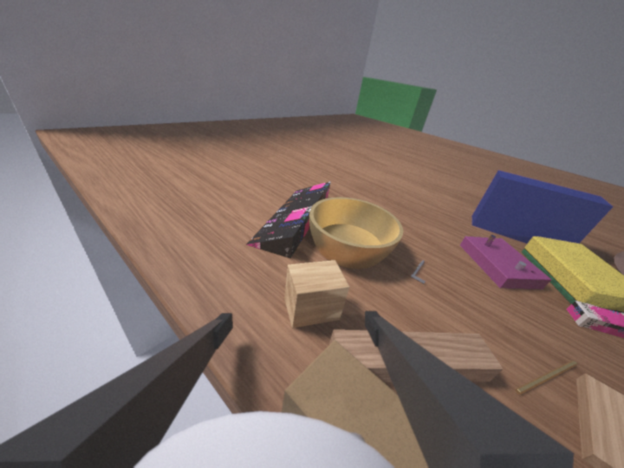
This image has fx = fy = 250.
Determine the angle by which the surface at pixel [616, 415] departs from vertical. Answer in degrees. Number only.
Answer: 90
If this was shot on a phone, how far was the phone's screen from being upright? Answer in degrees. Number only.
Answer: 34
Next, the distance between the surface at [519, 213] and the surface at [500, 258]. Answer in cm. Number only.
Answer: 10.2
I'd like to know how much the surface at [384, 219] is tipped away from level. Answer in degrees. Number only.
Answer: 79
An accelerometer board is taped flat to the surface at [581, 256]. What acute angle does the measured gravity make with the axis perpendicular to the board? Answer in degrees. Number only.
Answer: 0
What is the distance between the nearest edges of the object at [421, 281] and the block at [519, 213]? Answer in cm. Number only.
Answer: 15.0
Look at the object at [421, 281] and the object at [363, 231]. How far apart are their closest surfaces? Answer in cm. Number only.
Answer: 3.0
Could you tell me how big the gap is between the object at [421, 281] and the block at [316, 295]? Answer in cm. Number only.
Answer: 9.2
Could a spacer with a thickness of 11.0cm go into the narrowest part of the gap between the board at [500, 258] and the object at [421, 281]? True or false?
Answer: False.
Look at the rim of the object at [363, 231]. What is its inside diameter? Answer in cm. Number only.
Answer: 9.1
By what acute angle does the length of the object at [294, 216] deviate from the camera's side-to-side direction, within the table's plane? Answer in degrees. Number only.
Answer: 73
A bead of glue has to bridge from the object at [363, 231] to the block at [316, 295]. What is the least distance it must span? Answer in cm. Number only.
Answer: 2.8
